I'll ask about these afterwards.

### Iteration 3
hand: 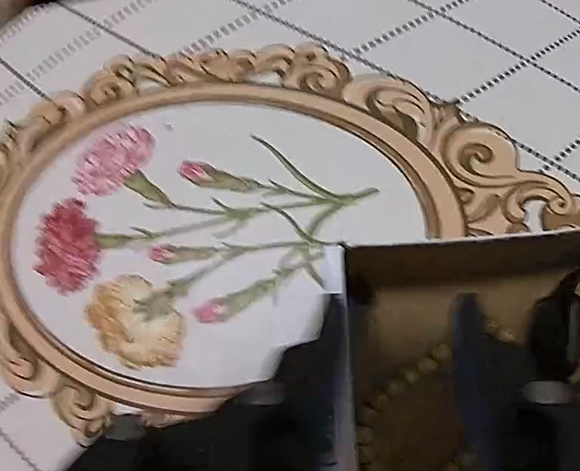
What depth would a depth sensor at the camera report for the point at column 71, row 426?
202 mm.

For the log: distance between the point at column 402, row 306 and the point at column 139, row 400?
133 mm.


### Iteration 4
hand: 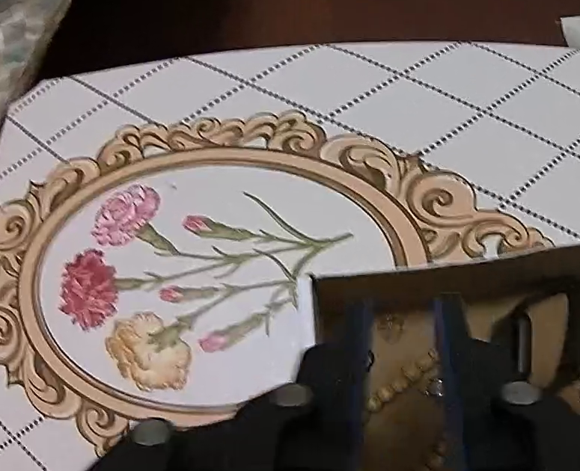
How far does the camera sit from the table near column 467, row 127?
275 mm.

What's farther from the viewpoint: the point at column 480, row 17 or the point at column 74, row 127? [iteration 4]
The point at column 480, row 17.

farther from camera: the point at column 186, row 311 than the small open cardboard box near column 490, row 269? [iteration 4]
Yep.

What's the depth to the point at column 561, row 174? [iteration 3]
211 mm.

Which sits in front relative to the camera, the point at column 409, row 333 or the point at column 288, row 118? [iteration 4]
The point at column 409, row 333.

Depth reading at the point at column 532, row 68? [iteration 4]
287 mm.

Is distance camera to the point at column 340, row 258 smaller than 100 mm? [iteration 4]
Nope.

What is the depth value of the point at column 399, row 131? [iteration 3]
225 mm.

